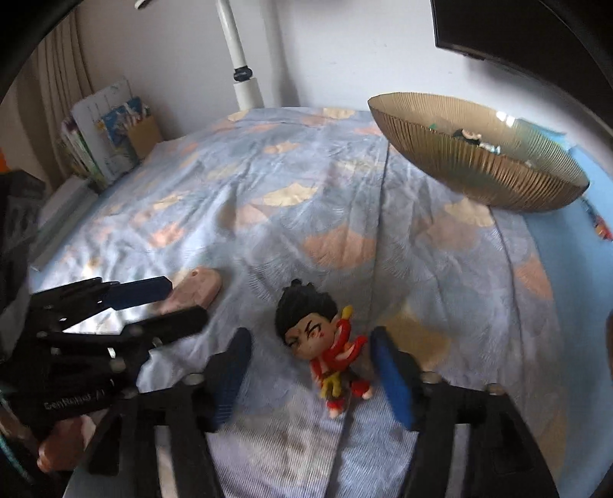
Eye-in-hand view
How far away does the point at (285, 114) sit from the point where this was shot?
About 13.8in from the camera.
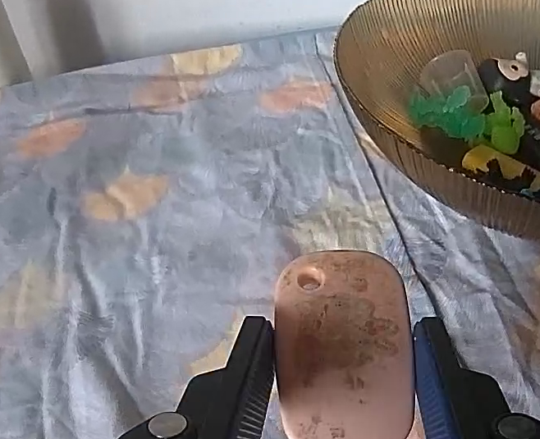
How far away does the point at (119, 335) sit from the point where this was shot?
About 9.5in from the camera.
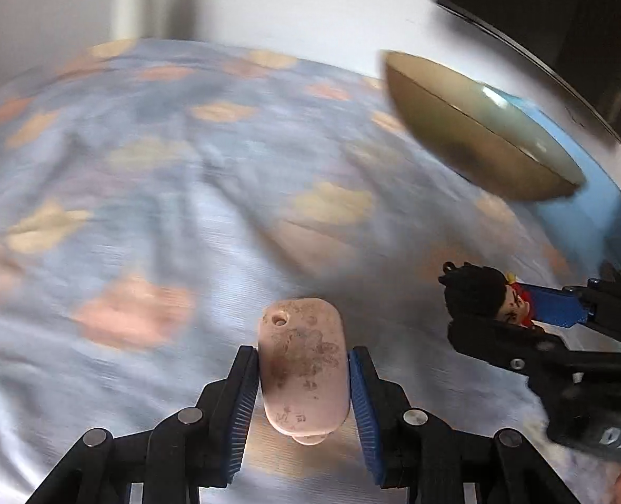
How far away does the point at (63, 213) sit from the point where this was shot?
About 6.0in from the camera.
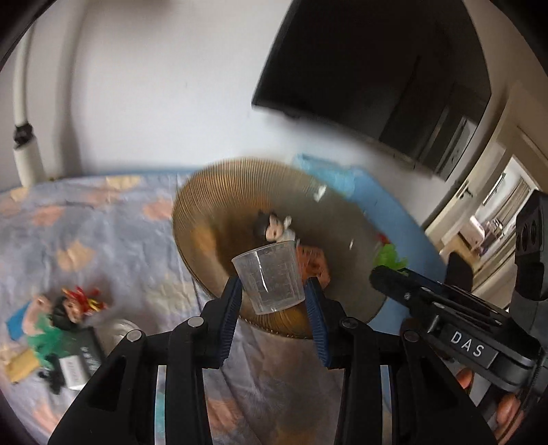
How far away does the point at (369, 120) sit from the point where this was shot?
About 11.9in from the camera.
